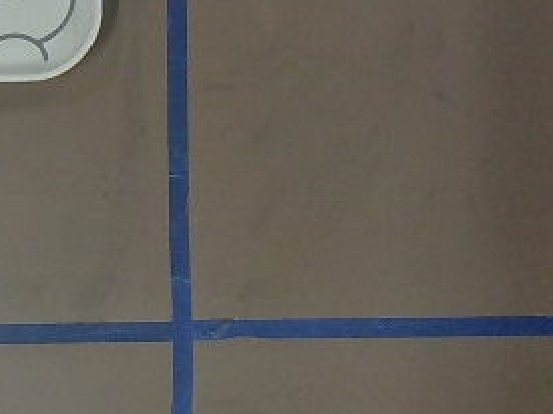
> the depth at the surface at (51, 199)?
approx. 45.5 cm
> From this vantage point, how far off is the surface at (264, 29)?
approx. 46.8 cm
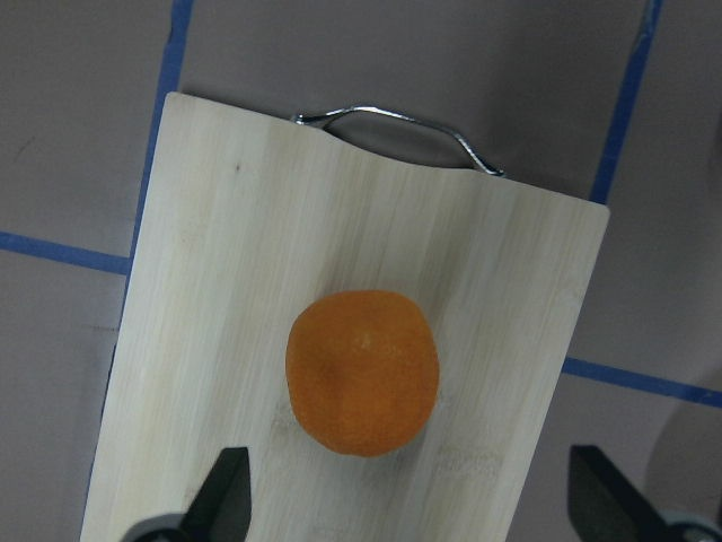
> the depth at the surface at (332, 444)?
approx. 23.4 cm
> From this vantage point, how far off is the surface at (524, 181)?
approx. 28.2 cm
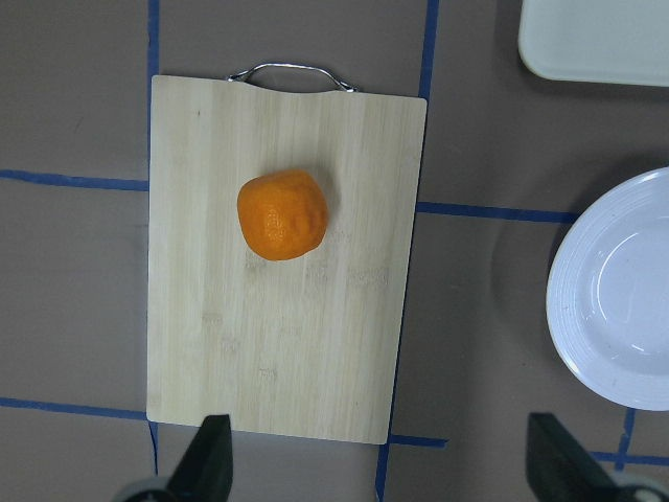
> the depth at the surface at (358, 342)?
approx. 47.1 cm
> From this vantage point, how far off is the surface at (483, 40)?
approx. 41.8 cm
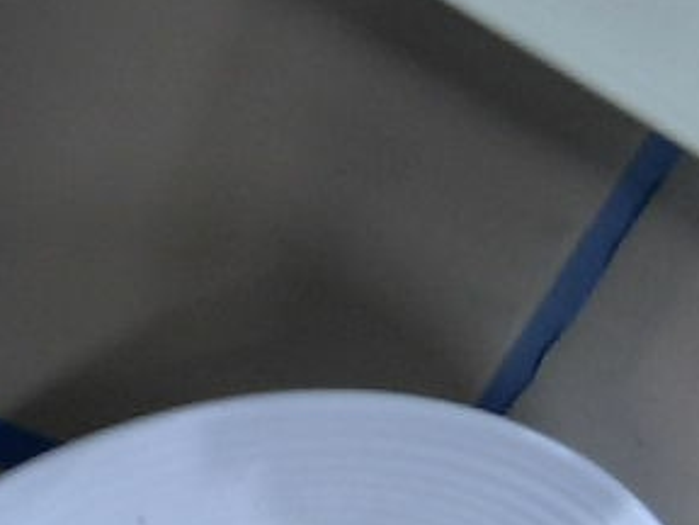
> the depth at the surface at (253, 234)?
approx. 21.8 cm
> From this vantage point, how far off is the surface at (678, 96)?
approx. 24.1 cm
